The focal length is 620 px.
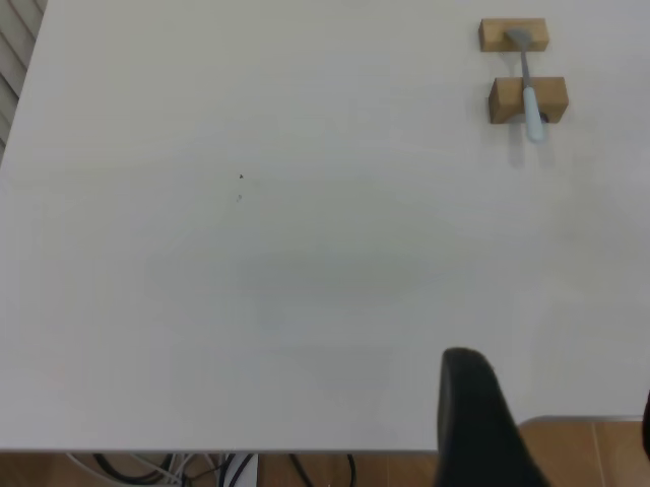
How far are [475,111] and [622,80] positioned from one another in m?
0.145

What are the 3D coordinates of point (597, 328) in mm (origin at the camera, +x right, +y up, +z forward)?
(208, -61, 492)

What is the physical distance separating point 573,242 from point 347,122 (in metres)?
0.227

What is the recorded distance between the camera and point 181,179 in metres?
0.560

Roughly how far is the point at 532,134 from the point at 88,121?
40.4 cm

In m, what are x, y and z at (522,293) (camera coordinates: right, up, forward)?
(0.154, -0.035, 0.506)

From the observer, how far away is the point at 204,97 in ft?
1.966

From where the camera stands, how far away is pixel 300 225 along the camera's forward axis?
537 mm

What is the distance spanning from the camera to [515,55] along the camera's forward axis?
0.615m

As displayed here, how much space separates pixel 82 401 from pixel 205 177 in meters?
0.213

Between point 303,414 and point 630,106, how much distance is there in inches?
16.25

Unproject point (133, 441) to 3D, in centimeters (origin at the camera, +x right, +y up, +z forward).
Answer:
(-14.5, -14.0, 46.0)

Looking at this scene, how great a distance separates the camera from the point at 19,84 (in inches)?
25.91

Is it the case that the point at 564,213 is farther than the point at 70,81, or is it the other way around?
the point at 70,81

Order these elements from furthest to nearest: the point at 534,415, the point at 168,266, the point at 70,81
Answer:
the point at 70,81, the point at 168,266, the point at 534,415

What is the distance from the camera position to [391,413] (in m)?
0.466

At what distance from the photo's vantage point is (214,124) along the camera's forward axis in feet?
1.921

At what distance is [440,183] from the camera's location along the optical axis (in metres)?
0.553

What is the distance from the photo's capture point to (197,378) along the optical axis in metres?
0.480

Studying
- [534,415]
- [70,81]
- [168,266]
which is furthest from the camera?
[70,81]

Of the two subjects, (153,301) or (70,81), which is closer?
(153,301)

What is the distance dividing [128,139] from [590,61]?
17.62 inches

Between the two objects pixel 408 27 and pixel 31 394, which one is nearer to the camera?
pixel 31 394
